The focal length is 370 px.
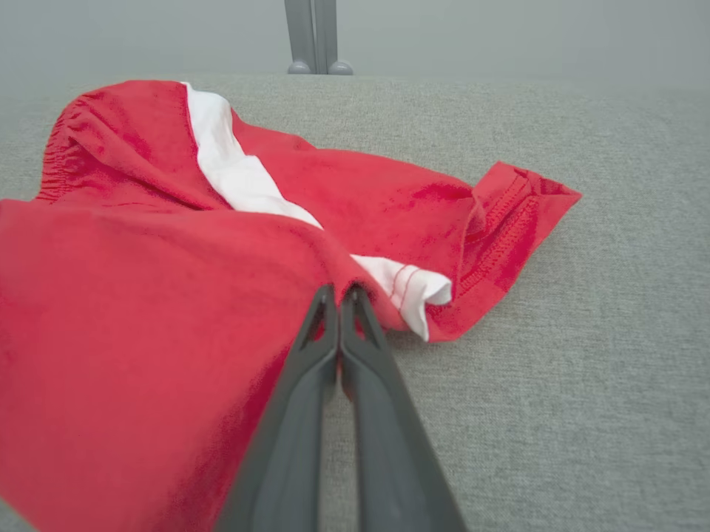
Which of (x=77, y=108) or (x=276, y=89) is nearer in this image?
(x=77, y=108)

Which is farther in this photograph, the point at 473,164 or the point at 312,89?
the point at 312,89

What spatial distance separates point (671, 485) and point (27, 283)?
271 mm

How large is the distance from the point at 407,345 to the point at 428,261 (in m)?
0.039

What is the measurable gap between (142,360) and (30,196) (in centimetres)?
17.6

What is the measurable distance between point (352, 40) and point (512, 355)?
21.90 inches

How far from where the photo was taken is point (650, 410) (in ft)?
0.517

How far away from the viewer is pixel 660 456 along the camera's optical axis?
0.148 m

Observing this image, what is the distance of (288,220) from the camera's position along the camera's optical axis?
154mm

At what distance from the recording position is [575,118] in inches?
10.99

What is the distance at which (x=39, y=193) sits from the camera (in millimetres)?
205

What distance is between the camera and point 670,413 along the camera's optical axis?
15.7cm

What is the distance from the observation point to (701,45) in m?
0.521

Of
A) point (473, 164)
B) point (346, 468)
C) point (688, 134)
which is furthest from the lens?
point (688, 134)

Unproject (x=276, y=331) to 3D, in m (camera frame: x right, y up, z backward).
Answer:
(-0.030, -0.025, -0.138)

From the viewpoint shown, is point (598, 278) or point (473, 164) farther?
point (473, 164)

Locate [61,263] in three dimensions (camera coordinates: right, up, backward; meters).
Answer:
(-0.127, 0.001, -0.147)

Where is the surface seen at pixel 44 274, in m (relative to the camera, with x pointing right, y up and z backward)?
(-0.133, -0.004, -0.145)

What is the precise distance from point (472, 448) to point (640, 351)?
0.301 ft

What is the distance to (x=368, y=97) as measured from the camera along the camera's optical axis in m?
0.294

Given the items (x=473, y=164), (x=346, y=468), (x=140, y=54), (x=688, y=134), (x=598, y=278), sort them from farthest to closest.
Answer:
(x=140, y=54)
(x=688, y=134)
(x=473, y=164)
(x=598, y=278)
(x=346, y=468)

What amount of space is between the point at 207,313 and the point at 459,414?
111 millimetres

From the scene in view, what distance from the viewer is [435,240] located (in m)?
0.171
